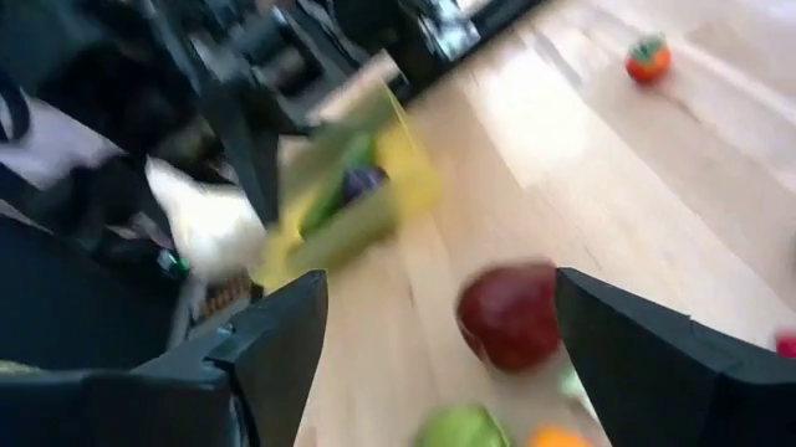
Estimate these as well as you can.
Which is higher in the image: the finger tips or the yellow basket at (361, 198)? the yellow basket at (361, 198)
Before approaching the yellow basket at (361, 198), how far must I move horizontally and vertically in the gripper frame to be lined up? left: 5.1 cm, down: 8.1 cm
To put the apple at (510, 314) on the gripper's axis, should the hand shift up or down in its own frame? down
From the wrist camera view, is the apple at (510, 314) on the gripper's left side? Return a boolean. false
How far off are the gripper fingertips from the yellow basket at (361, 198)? about 37.5 cm
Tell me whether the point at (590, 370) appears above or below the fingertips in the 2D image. below
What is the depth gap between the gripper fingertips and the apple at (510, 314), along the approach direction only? about 12.9 cm
